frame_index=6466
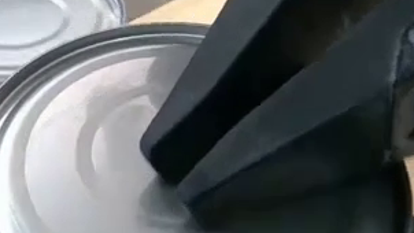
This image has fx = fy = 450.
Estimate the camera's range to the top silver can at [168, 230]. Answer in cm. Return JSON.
{"estimate_cm": 8}

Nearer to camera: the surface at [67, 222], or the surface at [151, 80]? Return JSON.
{"estimate": "surface at [67, 222]"}

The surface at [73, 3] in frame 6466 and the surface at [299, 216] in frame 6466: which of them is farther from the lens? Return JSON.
{"estimate": "surface at [73, 3] in frame 6466"}

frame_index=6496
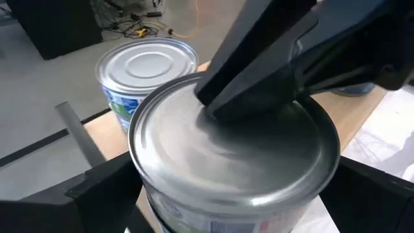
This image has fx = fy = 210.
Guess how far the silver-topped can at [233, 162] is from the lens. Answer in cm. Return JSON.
{"estimate_cm": 8}

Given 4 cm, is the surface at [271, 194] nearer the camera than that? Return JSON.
{"estimate": false}

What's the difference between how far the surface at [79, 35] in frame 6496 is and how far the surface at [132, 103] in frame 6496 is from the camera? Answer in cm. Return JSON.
{"estimate_cm": 187}

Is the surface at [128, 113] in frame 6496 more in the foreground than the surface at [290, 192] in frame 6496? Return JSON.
{"estimate": false}

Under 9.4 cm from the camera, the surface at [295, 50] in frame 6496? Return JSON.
{"estimate": true}

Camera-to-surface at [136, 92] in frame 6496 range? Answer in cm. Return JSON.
{"estimate_cm": 15}

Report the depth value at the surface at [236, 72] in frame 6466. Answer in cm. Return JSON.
{"estimate_cm": 9}

